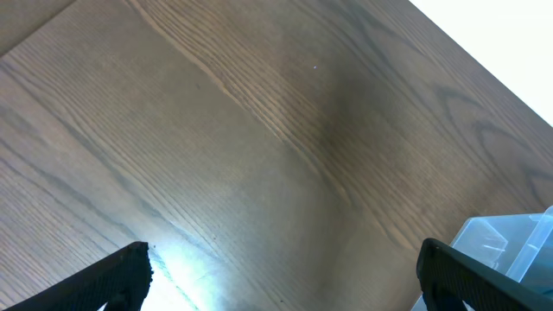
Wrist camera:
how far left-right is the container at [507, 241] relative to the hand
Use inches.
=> right 11.8
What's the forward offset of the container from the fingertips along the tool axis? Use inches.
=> 8.1
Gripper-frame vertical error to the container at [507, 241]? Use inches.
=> down 7.3
